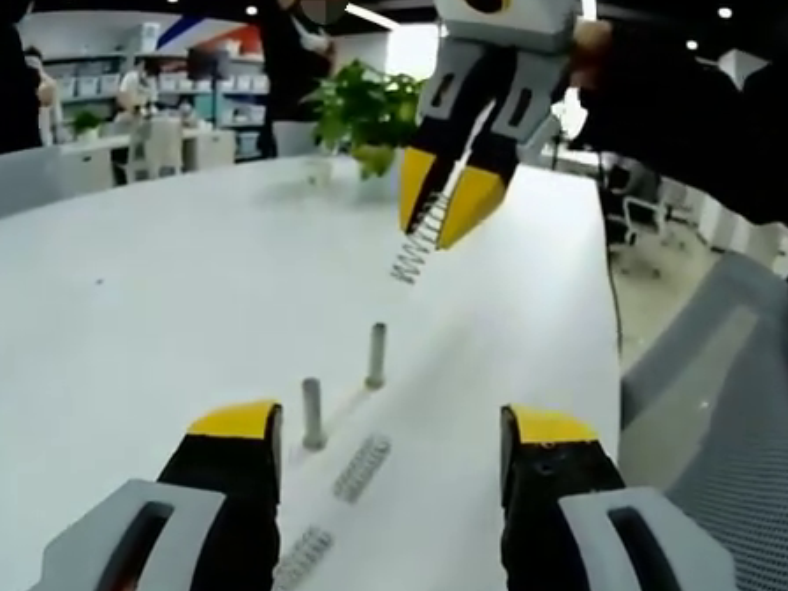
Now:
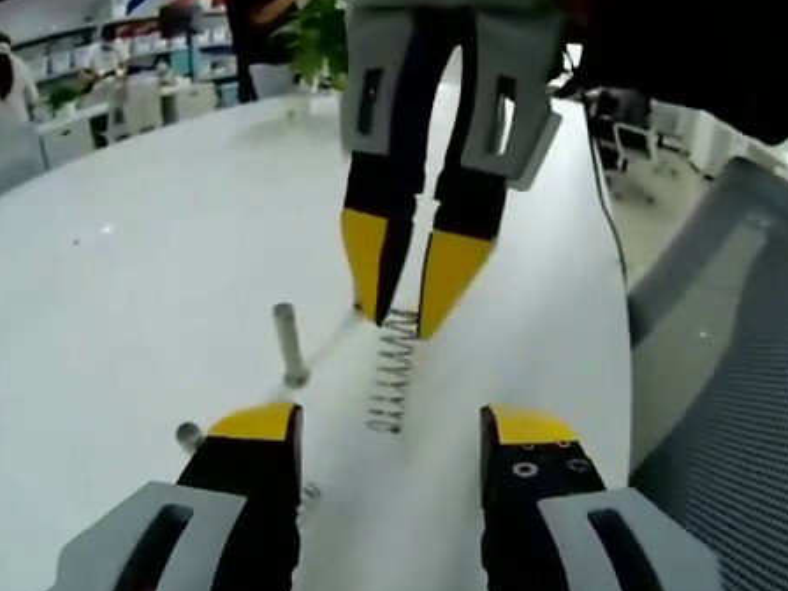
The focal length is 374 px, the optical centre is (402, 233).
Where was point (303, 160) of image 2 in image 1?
[323, 226]
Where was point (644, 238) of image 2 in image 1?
[649, 311]
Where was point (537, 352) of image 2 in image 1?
hidden
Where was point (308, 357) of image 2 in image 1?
[327, 423]
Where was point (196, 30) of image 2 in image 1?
[221, 76]
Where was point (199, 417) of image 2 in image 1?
hidden
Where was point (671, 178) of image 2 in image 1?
[678, 250]
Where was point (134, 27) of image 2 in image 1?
[162, 63]
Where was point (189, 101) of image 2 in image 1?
[209, 146]
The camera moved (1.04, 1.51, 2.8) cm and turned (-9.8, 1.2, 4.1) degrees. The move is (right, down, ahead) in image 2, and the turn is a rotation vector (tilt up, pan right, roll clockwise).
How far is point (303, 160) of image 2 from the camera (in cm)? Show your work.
Match in image 1: (323, 226)
Lens distortion: small
Without the rotation = (323, 226) rotated by (9.8, -1.2, -4.1) degrees = (311, 167)
Disparity in x = 311 − 303 = 8 px, too small to triangulate
Depth ≈ 61.5 cm
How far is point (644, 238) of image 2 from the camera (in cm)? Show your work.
Match in image 1: (649, 311)
Lens distortion: too large to triangulate
Depth ≈ 194.7 cm
